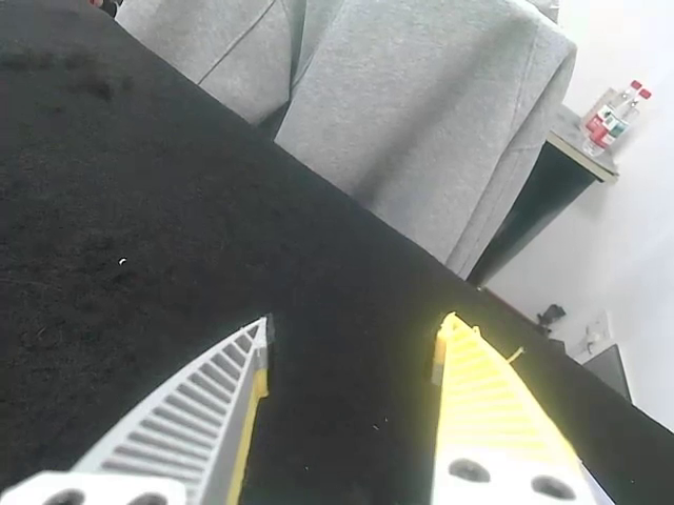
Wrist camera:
How far is point 382,29 from where the picture was taken?
=> 20.0 inches
How far from the camera would you say point 298,367 is?
=> 11.9 inches
Which of point 246,195 and point 407,466 is the camera farther from?
=> point 246,195
How far is point 520,444 from me, looking through this camera?
=> 3.3 inches
Which one is closer up, point 289,210 or point 398,116?
=> point 289,210
Next, the distance between point 246,195 and point 398,116.
=> 9.1 inches
